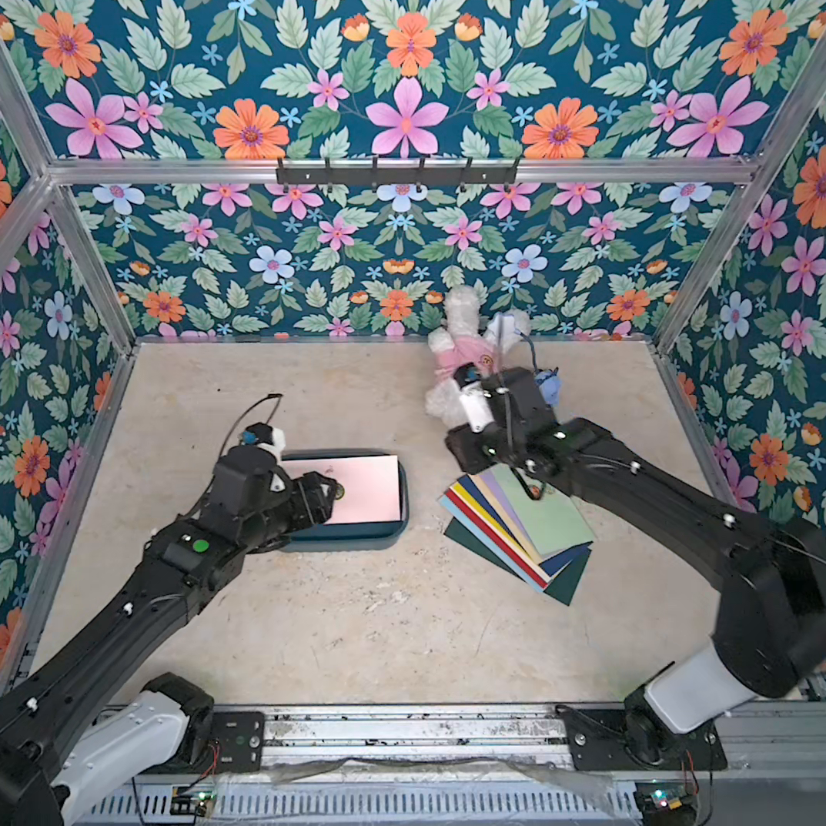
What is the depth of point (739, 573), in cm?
44.3
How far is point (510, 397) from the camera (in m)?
0.672
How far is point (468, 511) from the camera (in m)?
0.961
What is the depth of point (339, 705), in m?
0.788
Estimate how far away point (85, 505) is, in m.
0.984
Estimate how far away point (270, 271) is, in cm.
113.0
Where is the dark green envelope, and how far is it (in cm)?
(563, 590), 88.7 cm
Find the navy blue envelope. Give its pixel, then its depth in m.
(550, 566), 0.895 m
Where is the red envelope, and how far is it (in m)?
(454, 497), 0.979 m
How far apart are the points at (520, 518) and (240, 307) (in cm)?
70.3
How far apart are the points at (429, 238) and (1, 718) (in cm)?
93.3
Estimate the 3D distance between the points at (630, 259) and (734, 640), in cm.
81.9
